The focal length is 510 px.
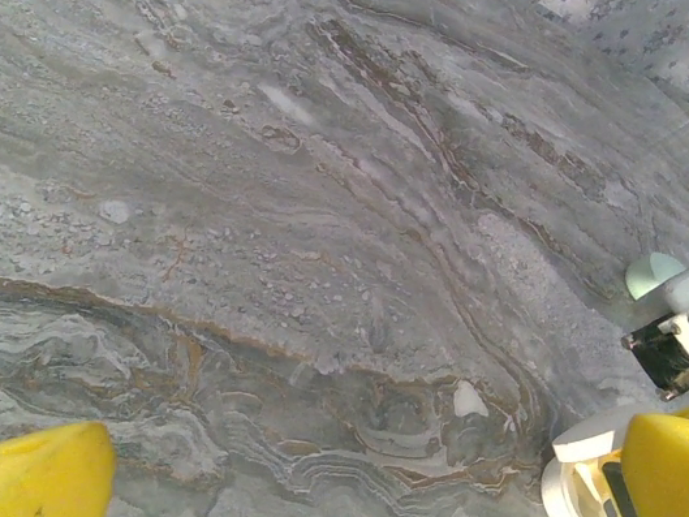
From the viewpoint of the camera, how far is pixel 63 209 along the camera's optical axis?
18.9 centimetres

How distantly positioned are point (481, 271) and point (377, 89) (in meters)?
0.132

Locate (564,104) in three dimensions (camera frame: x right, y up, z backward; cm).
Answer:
(20.4, 14.2, -46.5)

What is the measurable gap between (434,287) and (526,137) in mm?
195

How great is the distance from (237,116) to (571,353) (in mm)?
236

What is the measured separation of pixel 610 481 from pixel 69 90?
11.02 inches

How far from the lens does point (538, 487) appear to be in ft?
0.809

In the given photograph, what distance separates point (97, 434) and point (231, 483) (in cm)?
9.8

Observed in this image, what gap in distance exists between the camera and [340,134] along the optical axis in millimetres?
286

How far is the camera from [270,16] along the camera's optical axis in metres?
0.301

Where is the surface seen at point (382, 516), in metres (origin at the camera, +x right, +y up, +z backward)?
(0.015, -0.101, -0.199)

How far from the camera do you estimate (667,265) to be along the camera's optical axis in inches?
14.59

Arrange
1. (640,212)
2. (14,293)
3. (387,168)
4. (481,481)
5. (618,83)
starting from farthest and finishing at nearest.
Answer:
(618,83) > (640,212) > (387,168) > (481,481) > (14,293)

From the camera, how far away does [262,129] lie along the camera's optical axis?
258 millimetres

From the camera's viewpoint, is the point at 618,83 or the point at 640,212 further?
the point at 618,83

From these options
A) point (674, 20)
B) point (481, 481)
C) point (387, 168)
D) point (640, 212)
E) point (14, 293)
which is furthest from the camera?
point (674, 20)

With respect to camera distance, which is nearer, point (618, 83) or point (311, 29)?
point (311, 29)

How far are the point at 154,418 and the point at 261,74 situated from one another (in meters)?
0.185

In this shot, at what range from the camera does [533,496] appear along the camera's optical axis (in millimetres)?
242

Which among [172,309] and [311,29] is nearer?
[172,309]

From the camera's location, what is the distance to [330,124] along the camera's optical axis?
0.286 meters

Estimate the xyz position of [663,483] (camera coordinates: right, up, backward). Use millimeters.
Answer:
(51, -36, -80)

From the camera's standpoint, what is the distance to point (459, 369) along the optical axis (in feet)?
0.834
